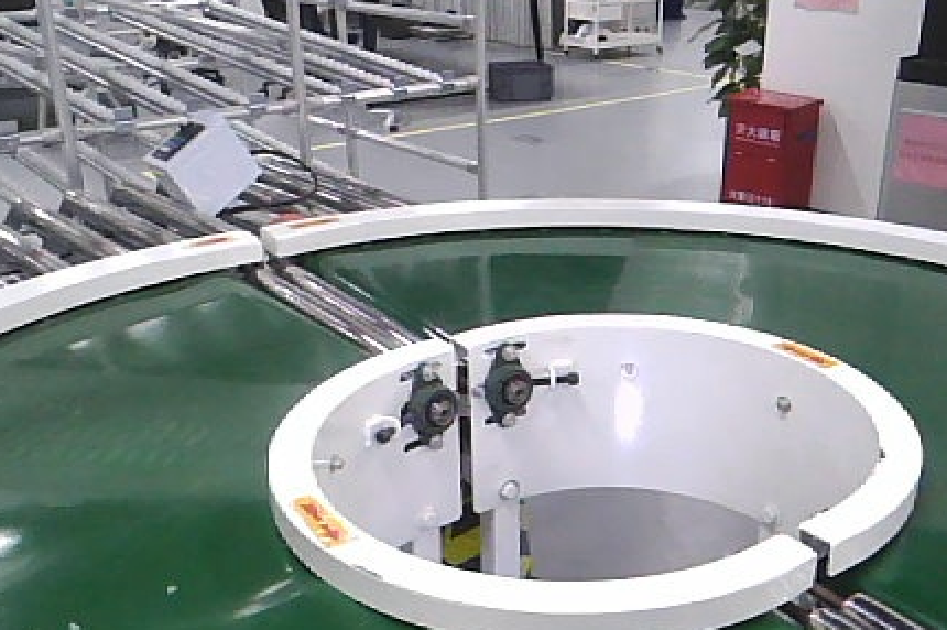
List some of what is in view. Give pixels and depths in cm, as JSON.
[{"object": "metal roller rack", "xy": [67, 95], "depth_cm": 234.3}, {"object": "green circular conveyor belt", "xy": [80, 611], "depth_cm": 88.3}, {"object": "white control box", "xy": [212, 164], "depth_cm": 204.5}]
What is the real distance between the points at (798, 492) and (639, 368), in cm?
24.5
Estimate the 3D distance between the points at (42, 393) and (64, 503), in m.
0.286
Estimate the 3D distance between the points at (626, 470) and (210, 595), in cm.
63.5
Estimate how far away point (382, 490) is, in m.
1.233
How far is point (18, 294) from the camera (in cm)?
143.4
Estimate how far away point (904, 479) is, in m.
0.985
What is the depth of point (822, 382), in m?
1.196
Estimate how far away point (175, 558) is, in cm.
94.3
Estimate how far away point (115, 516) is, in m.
1.007
